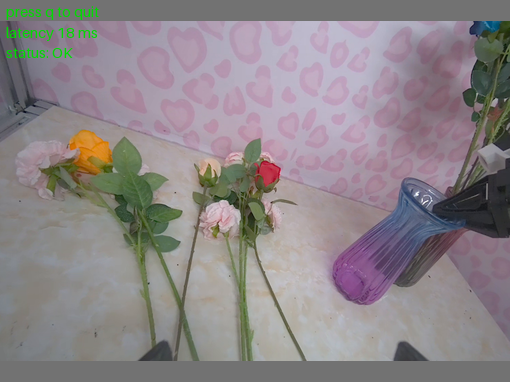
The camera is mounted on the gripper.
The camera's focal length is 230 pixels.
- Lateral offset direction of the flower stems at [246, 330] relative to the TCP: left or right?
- Left
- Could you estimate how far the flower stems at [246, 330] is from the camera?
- 32.5 centimetres
